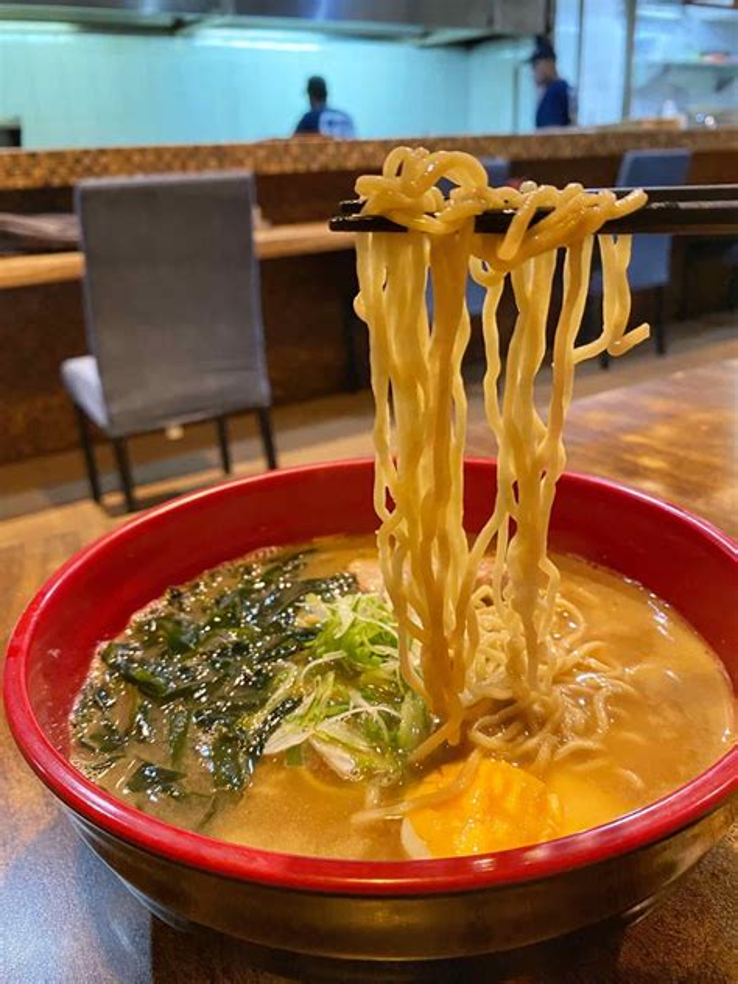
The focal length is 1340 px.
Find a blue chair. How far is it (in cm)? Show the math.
Pixel: (167, 313)
Edges: (130, 509), (176, 176)
Size in pixels = √((176 − 130)² + (509 − 176)²) = 336 px
True size ≈ 108.6 cm
Depth = focal length × true size / size in pixels = 1340 × 108.6 / 336 = 433.1 cm
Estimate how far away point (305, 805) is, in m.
1.89
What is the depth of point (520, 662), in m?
1.97
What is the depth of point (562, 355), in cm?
192.4
